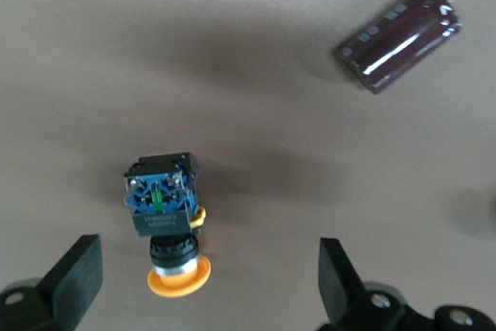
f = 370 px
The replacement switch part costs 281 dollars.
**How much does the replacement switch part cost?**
It costs 281 dollars.

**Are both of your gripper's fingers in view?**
Yes, both are.

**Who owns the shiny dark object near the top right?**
Can't tell from the photo.

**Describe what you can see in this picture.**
Two black gripper fingers reach in at the bottom over a plain greyish surface, where a push-button switch with an orange-yellow cap lies near a glossy dark brownish-red object.

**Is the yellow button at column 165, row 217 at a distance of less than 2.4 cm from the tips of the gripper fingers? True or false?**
false

